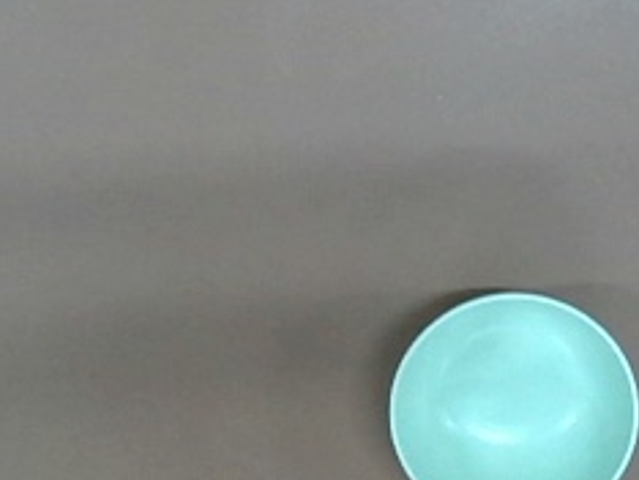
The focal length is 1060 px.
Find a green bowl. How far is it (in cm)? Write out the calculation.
Location: (517, 405)
Edge pixels: (391, 411), (637, 411)
Size in pixels = 637 - 391 = 246 px
Real size ≈ 13.6 cm
Depth = focal length × real size / size in pixels = 1060 × 13.6 / 246 = 58.6 cm
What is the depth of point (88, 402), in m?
0.638
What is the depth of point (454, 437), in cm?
61.6
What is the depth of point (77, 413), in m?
0.639
